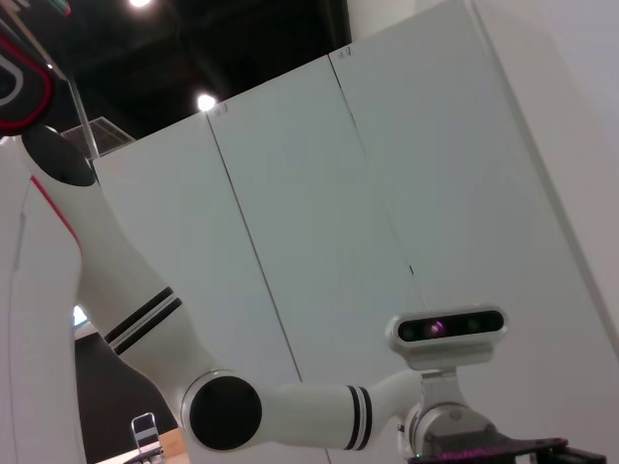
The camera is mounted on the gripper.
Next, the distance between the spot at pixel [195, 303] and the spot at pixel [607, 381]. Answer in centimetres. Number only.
99
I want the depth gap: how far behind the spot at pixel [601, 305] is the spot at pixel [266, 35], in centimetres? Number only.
322
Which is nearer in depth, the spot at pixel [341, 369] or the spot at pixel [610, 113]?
spot at pixel [610, 113]
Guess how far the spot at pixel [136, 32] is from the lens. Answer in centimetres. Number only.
404
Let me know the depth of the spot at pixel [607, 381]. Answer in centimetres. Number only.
132
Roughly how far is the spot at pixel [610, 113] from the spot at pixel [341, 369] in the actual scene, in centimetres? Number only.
85
